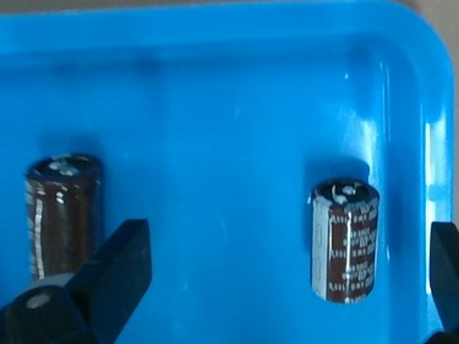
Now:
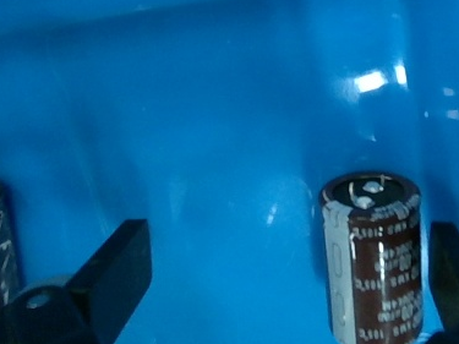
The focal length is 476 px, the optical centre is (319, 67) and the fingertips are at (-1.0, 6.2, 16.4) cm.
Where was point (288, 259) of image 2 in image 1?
[285, 233]
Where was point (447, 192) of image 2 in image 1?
[398, 198]
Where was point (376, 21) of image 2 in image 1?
[361, 81]
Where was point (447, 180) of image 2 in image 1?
[400, 191]
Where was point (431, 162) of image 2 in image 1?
[390, 177]
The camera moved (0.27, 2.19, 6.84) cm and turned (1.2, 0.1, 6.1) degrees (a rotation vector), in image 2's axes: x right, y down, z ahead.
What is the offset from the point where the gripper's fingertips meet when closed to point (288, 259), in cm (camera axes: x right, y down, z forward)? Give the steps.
Same point in image 1: (285, 233)
Lens distortion: small, but the shift is too small to rely on once the turn is undone
Depth: about 16.1 cm
Right of the camera = (x - centre x) * depth / focal length = (288 - 319) * 16.1 / 476 = -1.0 cm
Down from the camera = (y - centre y) * depth / focal length = (259 - 67) * 16.1 / 476 = 6.5 cm
From the fingertips = (right, down, depth) - fingertips = (-1.0, 6.5, 16.1) - (-1.0, 6.2, 16.4) = (0.0, 0.3, -0.3) cm
Would the fingertips close on that exact spot? yes
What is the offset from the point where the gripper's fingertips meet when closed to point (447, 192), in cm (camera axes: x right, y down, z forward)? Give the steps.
Same point in image 1: (398, 198)
Lens distortion: small
Corrected for the turn = (398, 198) rotated by (-1.2, -0.1, -6.1) degrees = (412, 200)
Shift in x = 412 - 447 = -35 px
Pixels from centre = 412 - 319 = 93 px
Depth = (focal length * move right - pixels from centre * move ahead) / shift = (476 * 0.27 - 93 * 6.84) / (-35) = (128.52 - 636.12) / (-35) = -507.6 / (-35) = 14.5 cm
Right of the camera = (x - centre x) * depth / focal length = (447 - 319) * 14.5 / 476 = 3.9 cm
Down from the camera = (y - centre y) * depth / focal length = (192 - 67) * 14.5 / 476 = 3.8 cm
From the fingertips = (right, down, depth) - fingertips = (3.9, 3.8, 14.5) - (-1.0, 6.2, 16.4) = (4.9, -2.4, -1.9) cm
Would the fingertips close on that exact spot? no
